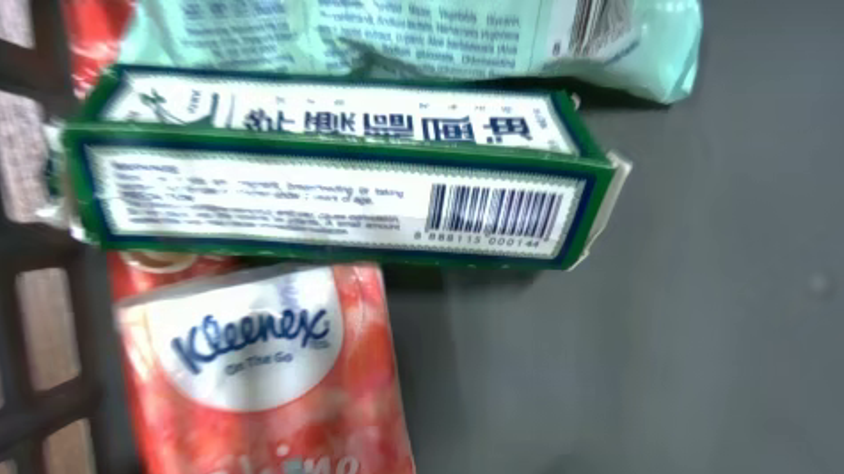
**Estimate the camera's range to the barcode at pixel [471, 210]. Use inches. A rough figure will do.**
It's about 4 inches away.

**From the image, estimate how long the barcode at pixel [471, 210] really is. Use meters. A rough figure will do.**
Looks like 0.02 meters.

